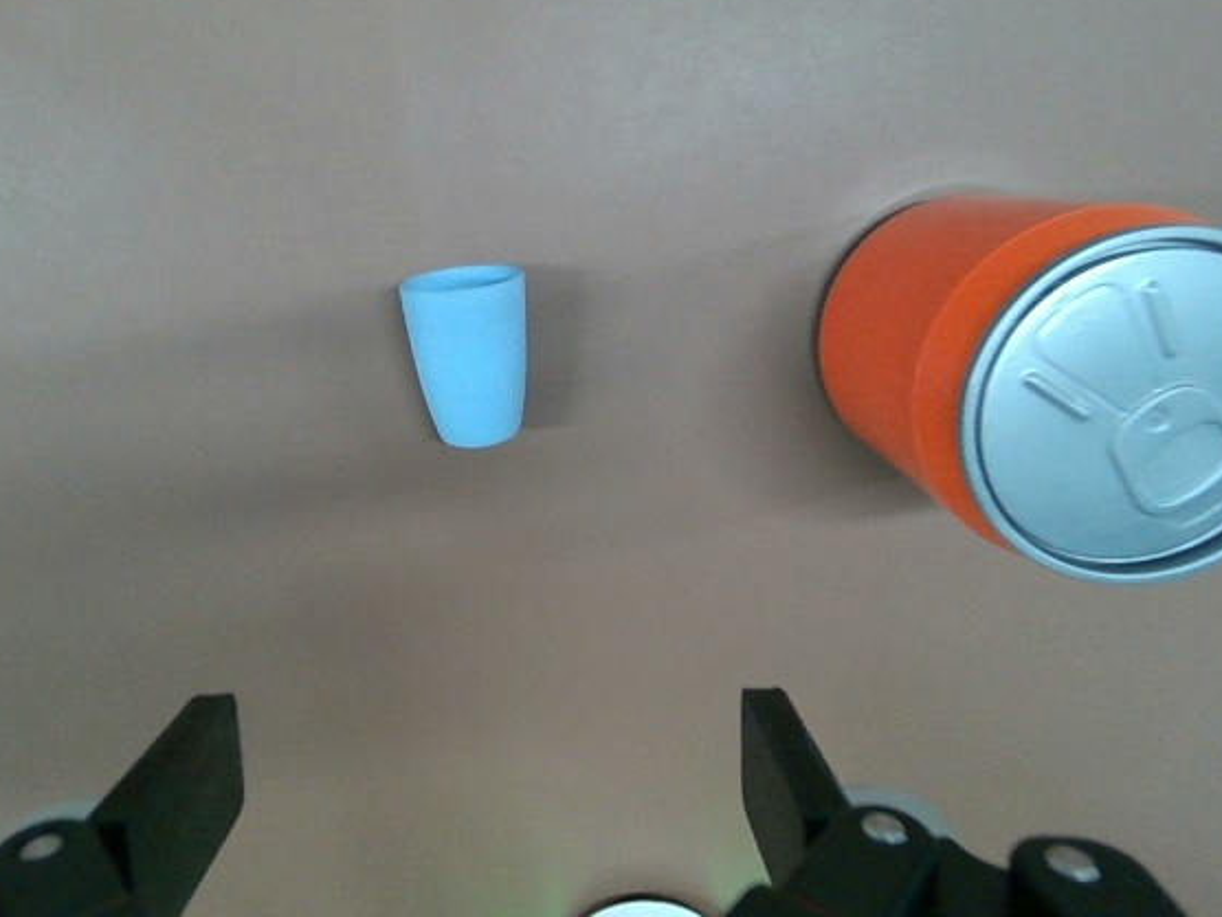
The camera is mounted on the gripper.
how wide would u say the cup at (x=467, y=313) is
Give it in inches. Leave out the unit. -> 2.8
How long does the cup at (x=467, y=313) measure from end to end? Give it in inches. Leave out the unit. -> 4.8
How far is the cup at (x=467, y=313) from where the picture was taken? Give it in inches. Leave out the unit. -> 20.3
